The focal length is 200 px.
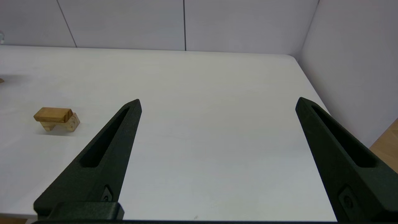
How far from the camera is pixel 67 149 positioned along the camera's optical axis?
0.37m

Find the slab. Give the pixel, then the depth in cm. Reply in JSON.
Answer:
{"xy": [53, 114], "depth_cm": 37.7}

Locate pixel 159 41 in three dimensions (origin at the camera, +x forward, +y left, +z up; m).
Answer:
(0.661, 0.133, 0.237)

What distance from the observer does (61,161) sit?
0.35 meters

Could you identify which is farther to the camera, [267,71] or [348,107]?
[267,71]

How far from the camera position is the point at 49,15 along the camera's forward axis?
2.053ft

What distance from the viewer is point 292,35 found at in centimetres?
62.3

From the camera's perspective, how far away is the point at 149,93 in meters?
0.50

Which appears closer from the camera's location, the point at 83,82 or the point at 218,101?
the point at 218,101

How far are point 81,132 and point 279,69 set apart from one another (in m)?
0.54

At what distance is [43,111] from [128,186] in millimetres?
230

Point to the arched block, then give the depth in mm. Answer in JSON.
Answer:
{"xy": [68, 123], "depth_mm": 385}

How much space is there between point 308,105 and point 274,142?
0.964 ft

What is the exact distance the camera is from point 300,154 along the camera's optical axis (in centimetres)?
36.2

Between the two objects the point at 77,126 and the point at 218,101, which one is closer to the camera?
the point at 77,126

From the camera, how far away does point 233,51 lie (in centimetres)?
67.0

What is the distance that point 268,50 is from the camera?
0.66 metres

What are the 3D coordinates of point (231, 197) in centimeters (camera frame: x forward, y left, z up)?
(30.3, -4.7, -12.8)

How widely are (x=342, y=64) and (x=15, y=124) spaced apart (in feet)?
2.41
